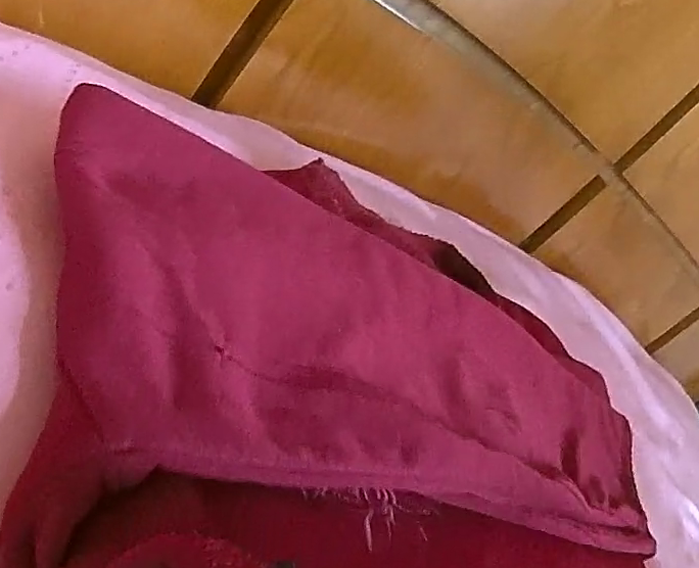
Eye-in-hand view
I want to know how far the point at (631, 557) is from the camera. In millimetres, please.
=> 361
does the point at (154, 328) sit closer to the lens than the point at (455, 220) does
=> Yes
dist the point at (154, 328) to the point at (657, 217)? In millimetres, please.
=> 708
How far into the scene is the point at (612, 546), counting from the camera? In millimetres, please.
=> 344
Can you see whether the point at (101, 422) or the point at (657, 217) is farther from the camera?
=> point at (657, 217)
